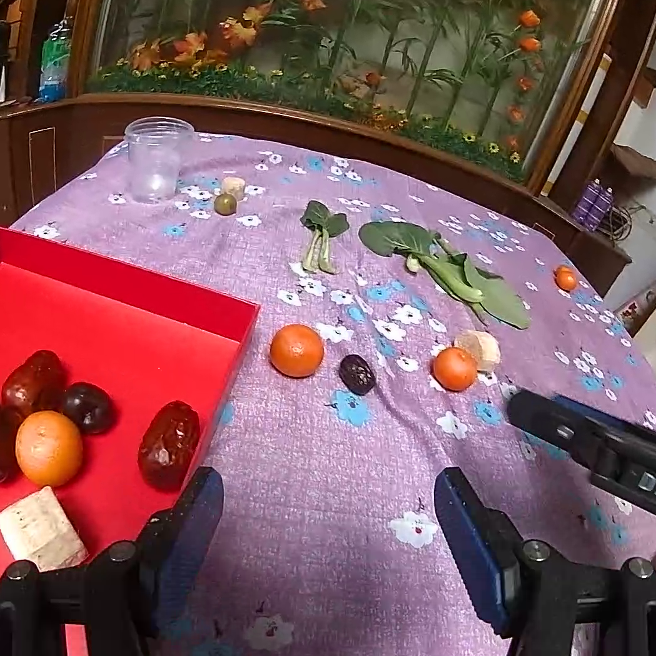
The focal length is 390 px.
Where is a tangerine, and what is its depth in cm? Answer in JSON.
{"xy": [454, 369], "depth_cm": 26.7}
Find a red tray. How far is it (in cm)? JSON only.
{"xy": [151, 338], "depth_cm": 22.8}
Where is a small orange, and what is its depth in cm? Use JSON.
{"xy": [47, 442], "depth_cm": 13.2}
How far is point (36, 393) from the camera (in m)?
0.149
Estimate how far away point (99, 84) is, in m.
0.882
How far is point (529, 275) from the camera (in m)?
0.523
